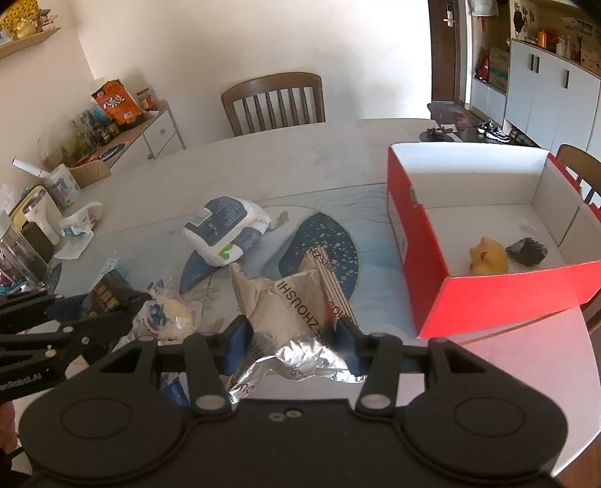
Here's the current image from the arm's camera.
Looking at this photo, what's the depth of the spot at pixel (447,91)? 2375 mm.
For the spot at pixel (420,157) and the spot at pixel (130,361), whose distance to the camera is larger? The spot at pixel (420,157).
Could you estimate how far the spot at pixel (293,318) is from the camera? 132 mm.
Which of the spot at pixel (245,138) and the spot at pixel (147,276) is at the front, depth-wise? The spot at pixel (147,276).
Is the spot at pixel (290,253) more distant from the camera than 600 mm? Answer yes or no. No.
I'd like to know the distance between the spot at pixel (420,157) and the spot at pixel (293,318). 294 mm.
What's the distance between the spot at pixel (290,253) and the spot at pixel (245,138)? 425 mm.
